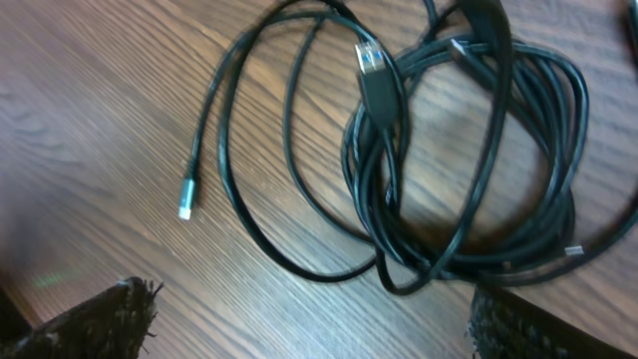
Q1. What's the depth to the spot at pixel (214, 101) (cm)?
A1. 22.9 cm from the camera.

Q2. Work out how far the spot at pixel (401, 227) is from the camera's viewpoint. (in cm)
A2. Close to 17.7 cm.

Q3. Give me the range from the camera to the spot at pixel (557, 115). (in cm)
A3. Around 14.7 cm.

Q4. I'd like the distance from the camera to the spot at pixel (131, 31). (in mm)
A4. Roughly 258 mm from the viewpoint.

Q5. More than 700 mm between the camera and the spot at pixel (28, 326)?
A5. No.

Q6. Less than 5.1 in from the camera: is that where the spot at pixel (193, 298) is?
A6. No.

